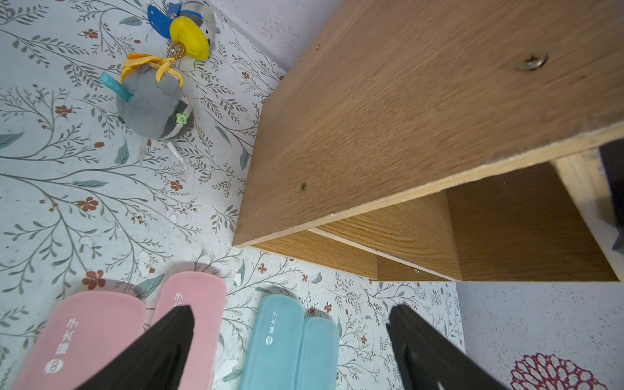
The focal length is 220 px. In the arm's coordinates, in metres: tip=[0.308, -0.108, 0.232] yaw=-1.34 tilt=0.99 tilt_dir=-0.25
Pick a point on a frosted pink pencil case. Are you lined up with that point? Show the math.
Frosted pink pencil case: at (196, 289)
Spot straight below the gripper: (193, 295)
Gap right in the image ≈ 0.002 m
Gap up in the image ≈ 0.006 m
Image right, in the arm's axes = (cos(yaw), sin(yaw)) = (cos(-1.34), sin(-1.34)) = (0.229, -0.973)
Image up, in the arm's axes = (-sin(yaw), cos(yaw)) = (0.973, 0.229)
Move = gap right · image right + gap up · image up = 0.002 · (0.229, -0.973) + 0.006 · (0.973, 0.229) = (0.006, -0.001) m
New position = tip + move = (0.308, -0.108) + (0.006, -0.001) = (0.314, -0.109) m
Length of the move = √(0.006² + (-0.001)²) = 0.006 m
Lined up (within 0.02 m)? 0.006 < 0.02, so yes
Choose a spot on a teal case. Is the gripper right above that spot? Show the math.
Teal case: at (317, 367)
Spot straight below the gripper: (193, 295)
Gap right in the image ≈ 0.194 m
Gap up in the image ≈ -0.101 m
Image right, in the arm's axes = (cos(yaw), sin(yaw)) = (cos(-1.34), sin(-1.34)) = (0.229, -0.973)
Image up, in the arm's axes = (-sin(yaw), cos(yaw)) = (0.973, 0.229)
Move = gap right · image right + gap up · image up = 0.194 · (0.229, -0.973) + (-0.101) · (0.973, 0.229) = (-0.054, -0.212) m
New position = tip + move = (0.308, -0.108) + (-0.054, -0.212) = (0.254, -0.320) m
Length of the move = √((-0.054)² + (-0.212)²) = 0.219 m
Lined up (within 0.02 m)? 0.219 ≥ 0.02, so no
